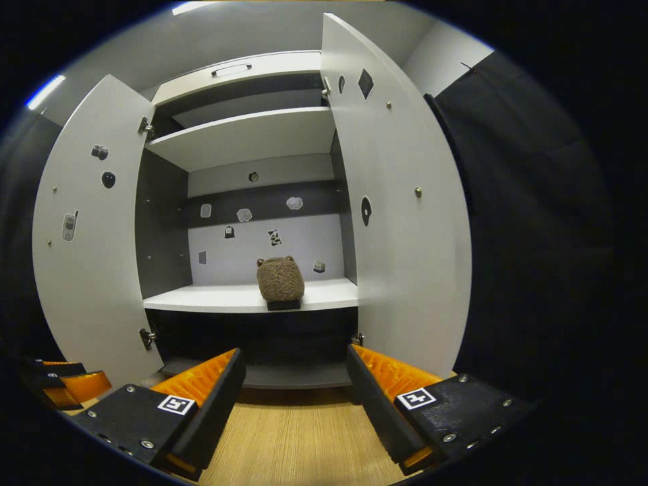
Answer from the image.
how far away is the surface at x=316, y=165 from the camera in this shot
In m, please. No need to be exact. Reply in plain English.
The range from the camera to the surface at x=316, y=165 is 0.65 meters.
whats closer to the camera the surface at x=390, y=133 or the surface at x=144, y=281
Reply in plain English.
Between the surface at x=390, y=133 and the surface at x=144, y=281, the one closer to the camera is the surface at x=390, y=133.
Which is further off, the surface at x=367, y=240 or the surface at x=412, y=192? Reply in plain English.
Ranking the surface at x=367, y=240 and the surface at x=412, y=192 by depth, the farther comes out as the surface at x=367, y=240.
